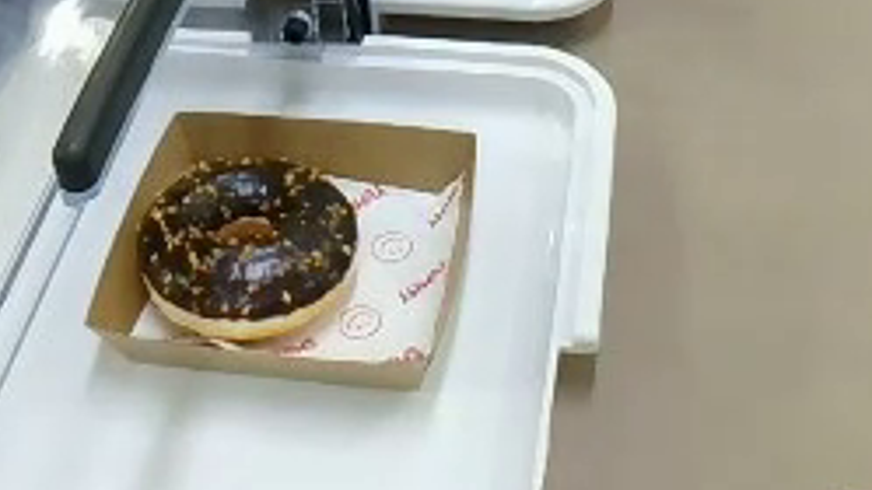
Measured across, the chocolate donut near column 250, row 236 comes to 3.7 inches.
